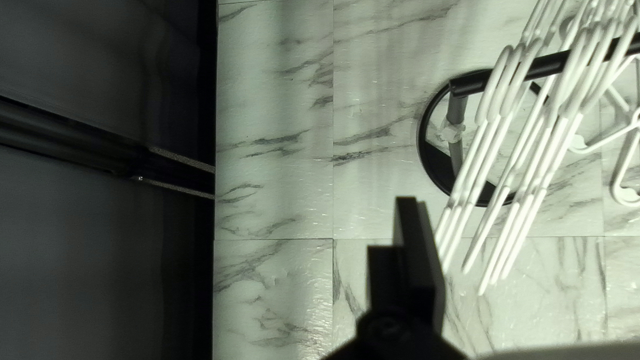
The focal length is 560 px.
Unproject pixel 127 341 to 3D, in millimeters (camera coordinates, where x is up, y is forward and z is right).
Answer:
(-207, 725, -246)

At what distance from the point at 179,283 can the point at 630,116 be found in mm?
640

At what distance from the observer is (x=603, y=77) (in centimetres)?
32.5

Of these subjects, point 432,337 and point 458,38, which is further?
point 458,38

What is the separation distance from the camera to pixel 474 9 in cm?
68.8

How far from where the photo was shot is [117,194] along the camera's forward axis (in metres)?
0.740

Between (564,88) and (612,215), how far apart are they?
354 millimetres

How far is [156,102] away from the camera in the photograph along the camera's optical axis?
0.824m

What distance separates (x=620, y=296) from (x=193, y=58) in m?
0.705

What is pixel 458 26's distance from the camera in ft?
2.265

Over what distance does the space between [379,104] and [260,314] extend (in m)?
0.297

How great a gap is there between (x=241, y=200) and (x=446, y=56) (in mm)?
307

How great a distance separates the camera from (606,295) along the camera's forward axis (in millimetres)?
597

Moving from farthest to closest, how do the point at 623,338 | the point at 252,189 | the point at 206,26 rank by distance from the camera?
the point at 206,26
the point at 252,189
the point at 623,338

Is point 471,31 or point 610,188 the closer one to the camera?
point 610,188

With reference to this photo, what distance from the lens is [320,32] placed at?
73.8 centimetres

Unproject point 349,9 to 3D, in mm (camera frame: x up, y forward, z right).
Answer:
(211, 732, 38)

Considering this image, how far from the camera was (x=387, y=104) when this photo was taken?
2.295ft

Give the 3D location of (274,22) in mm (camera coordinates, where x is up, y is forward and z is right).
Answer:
(201, 757, -58)

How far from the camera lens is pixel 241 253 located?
0.719m

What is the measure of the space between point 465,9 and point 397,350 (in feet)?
2.152

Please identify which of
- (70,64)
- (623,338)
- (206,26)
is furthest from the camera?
(206,26)

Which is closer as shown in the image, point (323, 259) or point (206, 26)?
point (323, 259)
